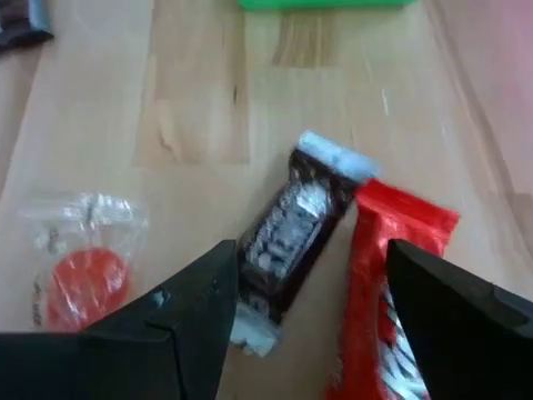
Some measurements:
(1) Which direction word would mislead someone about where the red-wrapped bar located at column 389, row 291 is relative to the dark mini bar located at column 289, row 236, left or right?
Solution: left
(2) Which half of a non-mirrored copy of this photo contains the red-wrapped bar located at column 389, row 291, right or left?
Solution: right
